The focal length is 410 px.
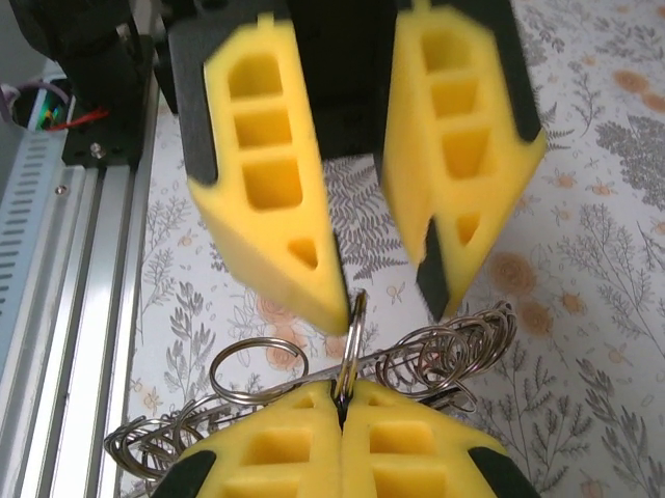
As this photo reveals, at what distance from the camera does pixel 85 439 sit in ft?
0.896

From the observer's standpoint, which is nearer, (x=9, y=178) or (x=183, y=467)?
(x=183, y=467)

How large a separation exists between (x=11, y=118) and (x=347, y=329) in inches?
19.66

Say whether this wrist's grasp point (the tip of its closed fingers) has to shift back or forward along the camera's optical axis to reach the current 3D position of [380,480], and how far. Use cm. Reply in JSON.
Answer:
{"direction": "back", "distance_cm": 3.5}

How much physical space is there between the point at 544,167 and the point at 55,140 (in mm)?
495

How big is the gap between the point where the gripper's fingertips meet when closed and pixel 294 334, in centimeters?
22.4

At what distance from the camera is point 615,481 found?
269mm

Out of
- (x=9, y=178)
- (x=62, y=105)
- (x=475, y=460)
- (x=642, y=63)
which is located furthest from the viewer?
(x=642, y=63)

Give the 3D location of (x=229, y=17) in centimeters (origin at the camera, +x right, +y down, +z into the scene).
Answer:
(-2.3, -5.0, 8.7)

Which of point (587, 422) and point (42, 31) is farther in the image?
point (42, 31)

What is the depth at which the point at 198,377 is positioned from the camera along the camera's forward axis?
0.968 ft

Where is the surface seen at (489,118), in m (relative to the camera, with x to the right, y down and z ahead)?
(0.031, -0.026, 0.081)

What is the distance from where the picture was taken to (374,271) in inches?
13.48

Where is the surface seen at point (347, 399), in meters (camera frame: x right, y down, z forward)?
(0.002, 0.030, 0.081)

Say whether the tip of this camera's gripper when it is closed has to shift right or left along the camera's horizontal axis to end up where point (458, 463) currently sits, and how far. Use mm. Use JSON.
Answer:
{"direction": "right", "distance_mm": 17}

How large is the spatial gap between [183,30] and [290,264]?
56 millimetres

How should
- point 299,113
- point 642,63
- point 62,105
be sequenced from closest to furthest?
point 299,113
point 62,105
point 642,63

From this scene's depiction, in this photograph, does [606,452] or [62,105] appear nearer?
[606,452]

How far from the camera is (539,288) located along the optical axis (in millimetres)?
339

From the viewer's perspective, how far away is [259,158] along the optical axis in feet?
0.257

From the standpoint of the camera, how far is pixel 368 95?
128mm

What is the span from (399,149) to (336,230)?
26.0 centimetres

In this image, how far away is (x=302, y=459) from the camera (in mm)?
73

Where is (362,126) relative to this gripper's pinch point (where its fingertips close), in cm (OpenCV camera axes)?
(0.8, -7.6, 4.2)

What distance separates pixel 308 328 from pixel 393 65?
24.6 centimetres

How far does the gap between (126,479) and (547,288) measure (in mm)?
344

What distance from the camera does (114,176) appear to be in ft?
1.266
